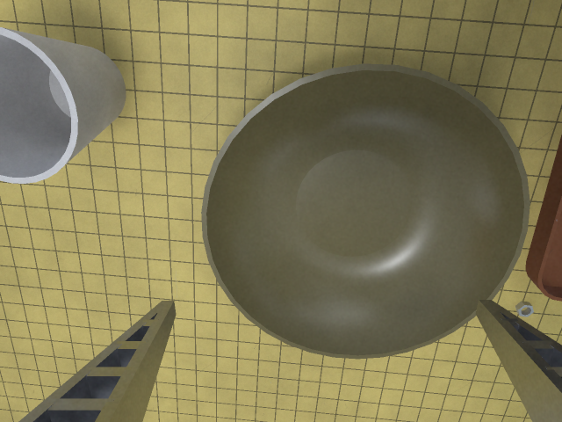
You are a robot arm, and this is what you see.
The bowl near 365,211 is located 6.4 inches from the end effector's fingertips.
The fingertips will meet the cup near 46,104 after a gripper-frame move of 6.2 inches left, 1.2 inches up and 6.1 inches forward.
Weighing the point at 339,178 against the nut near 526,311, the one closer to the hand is the point at 339,178.
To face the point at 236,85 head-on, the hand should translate 1.7 inches left and 1.6 inches up.
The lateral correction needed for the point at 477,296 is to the right.
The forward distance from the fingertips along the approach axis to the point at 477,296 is 4.5 inches.
